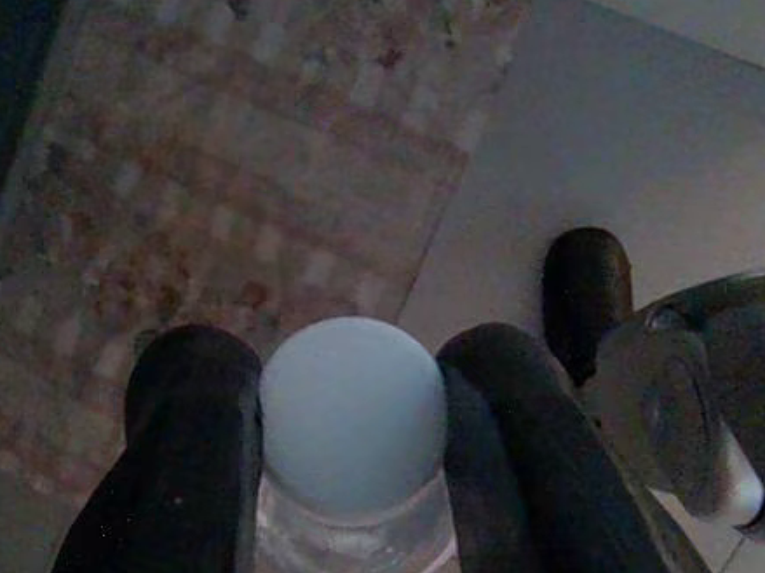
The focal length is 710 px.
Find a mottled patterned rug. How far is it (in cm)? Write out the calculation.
Location: (265, 121)
Edges: (36, 143), (410, 285)
Size in pixels = sqrt((410 - 36)^2 + (285 - 143)^2) = 400 px
Actual size: about 40.1 cm
Depth = focal length * actual size / size in pixels = 710 * 40.1 / 400 = 71.2 cm
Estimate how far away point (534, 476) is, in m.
0.07
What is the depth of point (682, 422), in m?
0.27
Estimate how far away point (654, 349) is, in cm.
29.3
